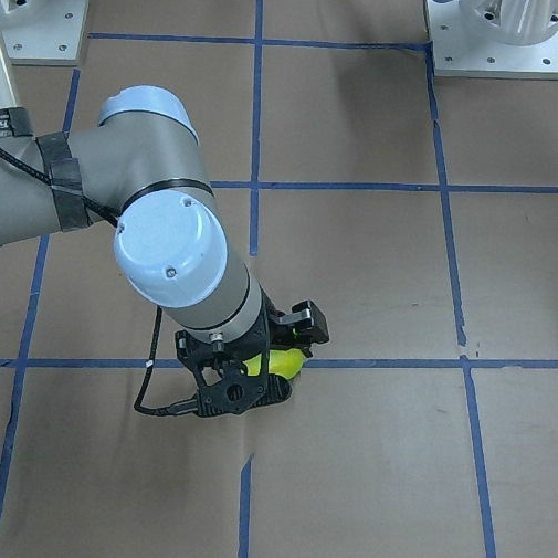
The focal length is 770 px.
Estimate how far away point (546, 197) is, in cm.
98.5
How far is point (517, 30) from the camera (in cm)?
107.9
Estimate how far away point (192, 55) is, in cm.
107.2
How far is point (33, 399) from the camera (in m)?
0.825
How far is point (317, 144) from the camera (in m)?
1.006
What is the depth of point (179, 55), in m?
1.070
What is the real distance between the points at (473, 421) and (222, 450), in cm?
27.0
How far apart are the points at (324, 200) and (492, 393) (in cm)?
31.0
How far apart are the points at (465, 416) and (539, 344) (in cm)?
12.8
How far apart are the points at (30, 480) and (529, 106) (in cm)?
77.2
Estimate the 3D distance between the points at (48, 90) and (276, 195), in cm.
35.4
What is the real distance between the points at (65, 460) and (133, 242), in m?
0.354
